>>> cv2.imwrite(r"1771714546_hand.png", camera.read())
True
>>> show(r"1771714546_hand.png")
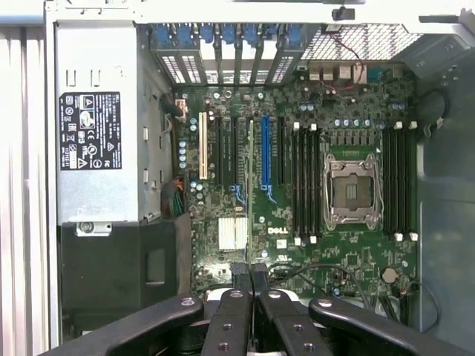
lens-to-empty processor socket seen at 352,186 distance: 391 mm
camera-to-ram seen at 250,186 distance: 384 mm
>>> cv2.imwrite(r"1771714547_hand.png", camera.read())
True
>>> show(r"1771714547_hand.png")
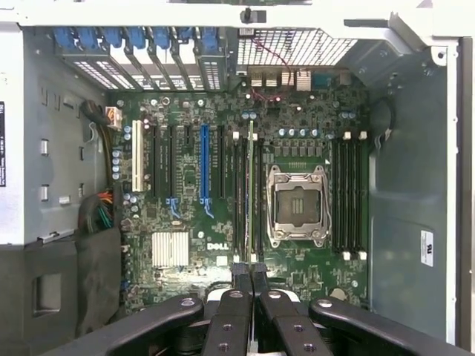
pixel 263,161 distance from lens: 370 mm
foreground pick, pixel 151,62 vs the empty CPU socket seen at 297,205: Pixel 151,62
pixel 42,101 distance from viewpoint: 241 mm
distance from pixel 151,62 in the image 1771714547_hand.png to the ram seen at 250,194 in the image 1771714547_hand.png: 184 mm
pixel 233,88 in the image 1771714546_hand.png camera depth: 388 mm
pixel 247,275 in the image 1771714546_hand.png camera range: 136 mm
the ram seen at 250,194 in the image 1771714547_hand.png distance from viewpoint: 363 mm
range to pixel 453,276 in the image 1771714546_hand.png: 332 mm
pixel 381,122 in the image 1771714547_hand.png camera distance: 347 mm
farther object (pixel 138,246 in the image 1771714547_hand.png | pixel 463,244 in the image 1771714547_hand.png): Pixel 138,246 in the image 1771714547_hand.png
